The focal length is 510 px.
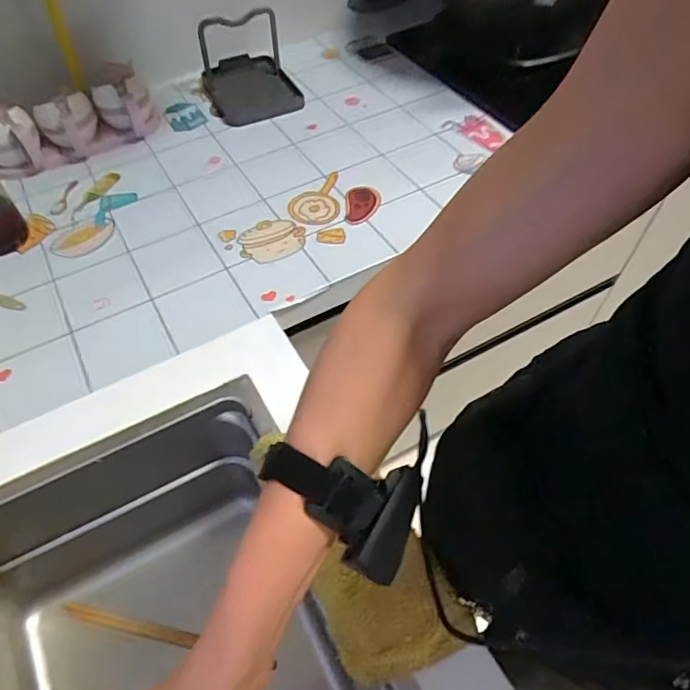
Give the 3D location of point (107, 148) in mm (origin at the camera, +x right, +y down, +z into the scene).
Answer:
(-380, -314, 809)

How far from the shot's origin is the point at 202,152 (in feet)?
2.64

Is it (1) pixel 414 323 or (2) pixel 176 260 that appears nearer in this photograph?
(1) pixel 414 323

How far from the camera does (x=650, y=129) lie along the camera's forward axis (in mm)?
204

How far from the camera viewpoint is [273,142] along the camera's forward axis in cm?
81.2

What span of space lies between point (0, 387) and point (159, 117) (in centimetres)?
54.7

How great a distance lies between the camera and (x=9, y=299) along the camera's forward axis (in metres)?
0.62

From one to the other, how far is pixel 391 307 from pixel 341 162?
528mm

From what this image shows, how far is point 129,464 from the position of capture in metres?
0.54

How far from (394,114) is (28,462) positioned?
2.384ft

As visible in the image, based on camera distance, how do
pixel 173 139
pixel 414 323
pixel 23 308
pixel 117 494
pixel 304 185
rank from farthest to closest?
pixel 173 139, pixel 304 185, pixel 23 308, pixel 117 494, pixel 414 323

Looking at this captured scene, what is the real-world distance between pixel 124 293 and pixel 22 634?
0.41 meters

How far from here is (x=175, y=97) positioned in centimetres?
89.9

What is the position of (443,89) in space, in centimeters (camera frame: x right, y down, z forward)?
(16.6, -43.2, 88.8)

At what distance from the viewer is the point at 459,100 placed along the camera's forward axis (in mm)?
870

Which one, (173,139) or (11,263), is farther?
(173,139)

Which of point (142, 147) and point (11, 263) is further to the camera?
point (142, 147)

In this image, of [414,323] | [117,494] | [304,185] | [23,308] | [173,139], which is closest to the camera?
[414,323]

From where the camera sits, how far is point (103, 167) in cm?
78.1

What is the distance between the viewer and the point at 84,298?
2.041ft

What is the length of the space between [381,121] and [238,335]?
1.523ft

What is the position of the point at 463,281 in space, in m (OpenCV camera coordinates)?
(0.060, -0.032, 0.263)

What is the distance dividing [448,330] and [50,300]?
533 millimetres
